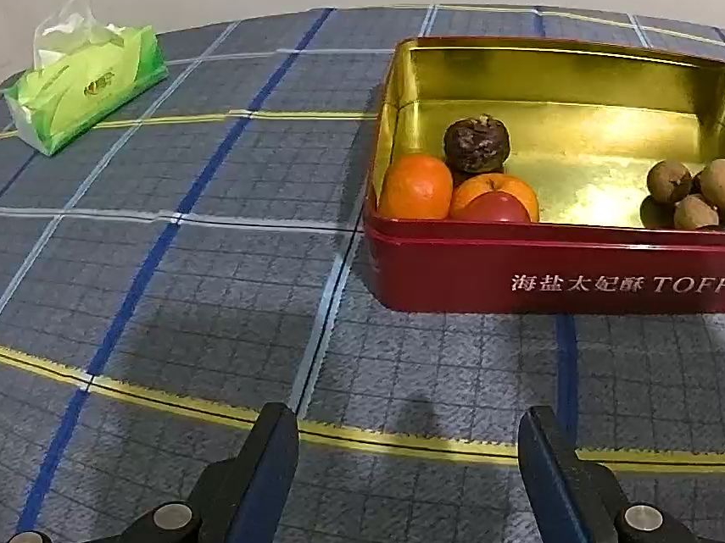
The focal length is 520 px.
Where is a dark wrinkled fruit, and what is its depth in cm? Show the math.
Location: (476, 144)
Edge pixels: (443, 149), (509, 140)
Size in pixels = sqrt((509 - 443)**2 + (149 - 140)**2) = 67 px
Physical size ~ 3.7 cm
Depth = focal length * physical size / size in pixels = 520 * 3.7 / 67 = 28.7 cm
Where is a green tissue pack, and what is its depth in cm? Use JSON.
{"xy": [89, 68], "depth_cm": 34.6}
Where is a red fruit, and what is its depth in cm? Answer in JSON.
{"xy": [494, 206], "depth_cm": 20.0}
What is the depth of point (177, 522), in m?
0.071
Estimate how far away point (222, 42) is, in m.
0.460
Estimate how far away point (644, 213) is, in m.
0.261
